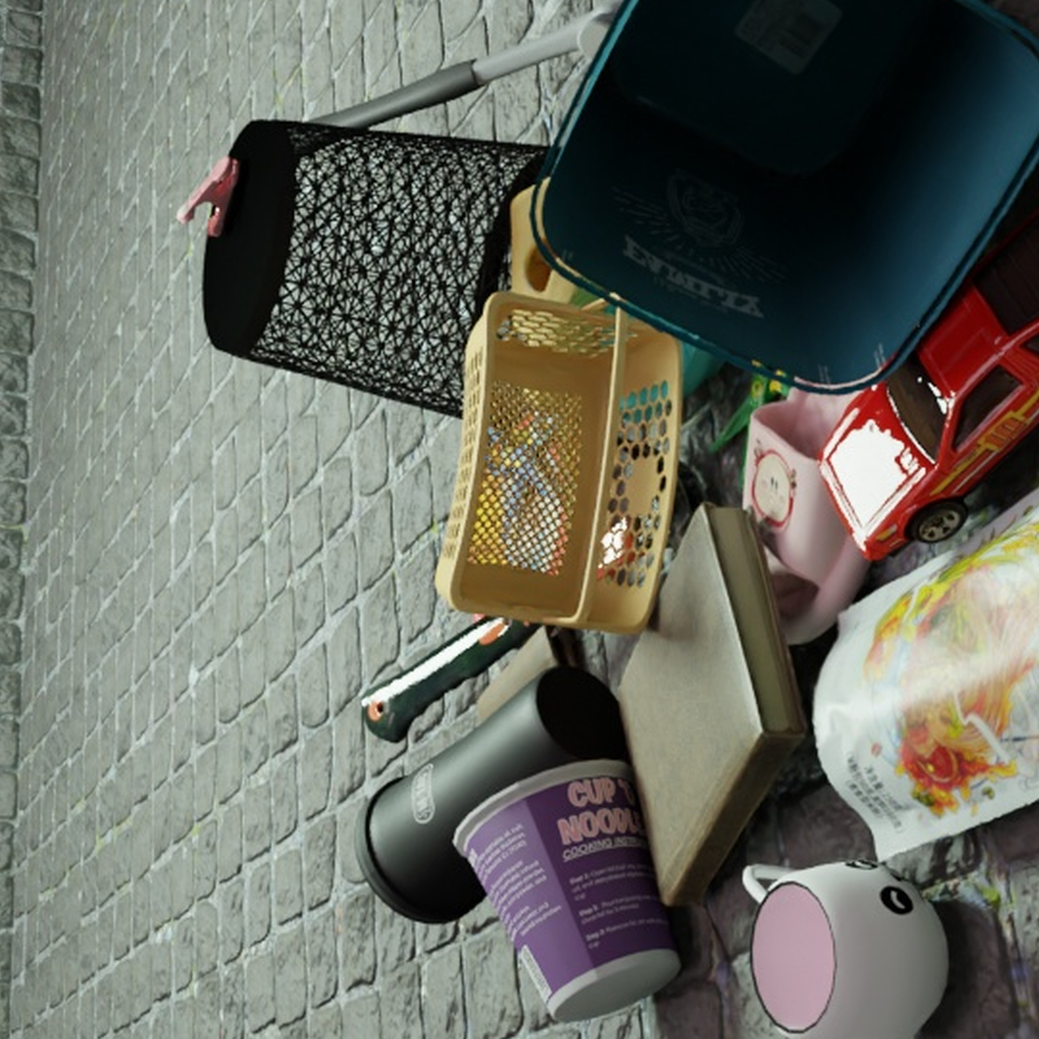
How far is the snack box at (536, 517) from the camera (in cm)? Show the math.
Edge pixels: (544, 385), (510, 619)
Real span parallel to the image plane ≈ 16.8 cm
Span in the image = √((544 − 510)² + (619 − 385)²) = 236 px
Focal length ≈ 1770 px
Depth = focal length × real span / span in the image = 1770 × 16.8 / 236 = 126.0 cm
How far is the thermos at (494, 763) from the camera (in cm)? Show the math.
Edge pixels: (377, 897), (600, 680)
Real span parallel to the image plane ≈ 20.6 cm
Span in the image = √((600 − 377)² + (897 − 680)²) = 311 px
Depth = focal length × real span / span in the image = 1770 × 20.6 / 311 = 117.2 cm
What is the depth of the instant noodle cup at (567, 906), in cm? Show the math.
Edge pixels: (529, 777), (621, 1009)
Real span parallel to the image plane ≈ 15.2 cm
Span in the image = √((621 − 529)² + (1009 − 777)²) = 250 px
Depth = focal length × real span / span in the image = 1770 × 15.2 / 250 = 107.6 cm
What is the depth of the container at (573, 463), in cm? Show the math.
Edge pixels: (588, 303), (545, 625)
Real span parallel to the image plane ≈ 18.8 cm
Span in the image = √((588 − 545)² + (625 − 303)²) = 325 px
Depth = focal length × real span / span in the image = 1770 × 18.8 / 325 = 102.4 cm
